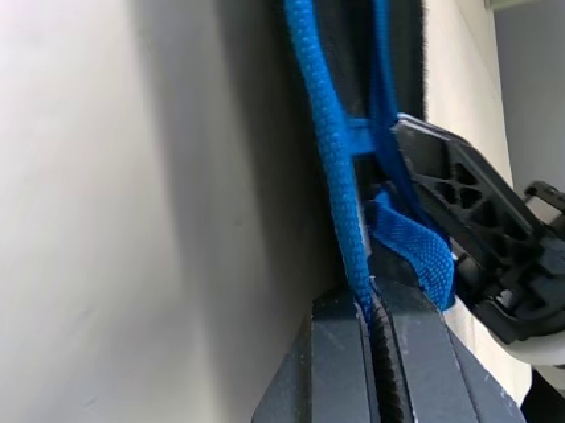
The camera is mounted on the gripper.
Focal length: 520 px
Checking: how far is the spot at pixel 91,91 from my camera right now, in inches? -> 3.7 in
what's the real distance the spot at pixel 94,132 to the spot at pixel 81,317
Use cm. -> 3.2 cm
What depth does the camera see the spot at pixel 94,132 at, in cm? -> 9.2 cm
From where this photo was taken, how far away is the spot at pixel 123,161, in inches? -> 3.8 in
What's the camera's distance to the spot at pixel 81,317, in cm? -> 8.4 cm
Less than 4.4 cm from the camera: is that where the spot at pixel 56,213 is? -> nope
